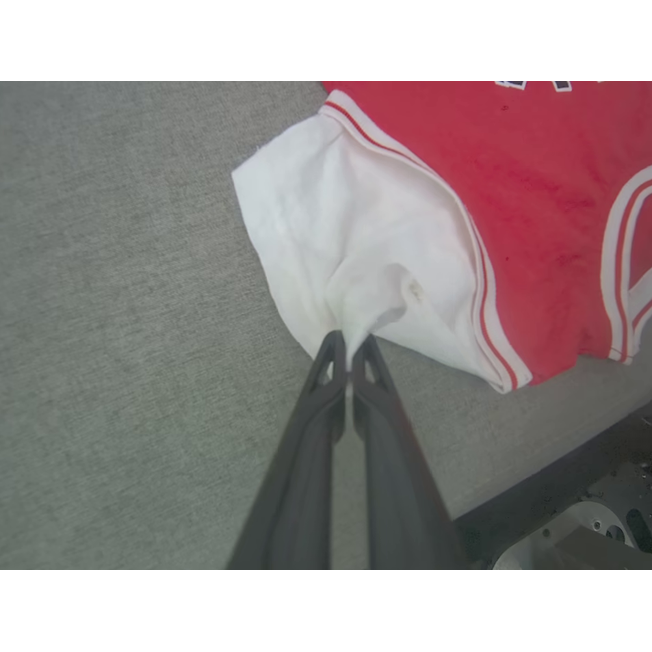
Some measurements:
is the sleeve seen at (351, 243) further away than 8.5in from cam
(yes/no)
no

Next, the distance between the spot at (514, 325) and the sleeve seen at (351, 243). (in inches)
About 3.4in apart.

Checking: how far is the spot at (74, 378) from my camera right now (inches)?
5.7in from the camera.

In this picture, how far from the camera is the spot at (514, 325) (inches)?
5.9in or so.

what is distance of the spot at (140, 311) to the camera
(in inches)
About 5.8in from the camera.

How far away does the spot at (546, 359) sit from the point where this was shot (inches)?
It's about 5.8in away.

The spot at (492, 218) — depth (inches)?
Close to 6.2in.

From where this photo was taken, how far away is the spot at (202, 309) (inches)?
Approximately 5.9in.

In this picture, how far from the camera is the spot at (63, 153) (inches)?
Around 6.2in.

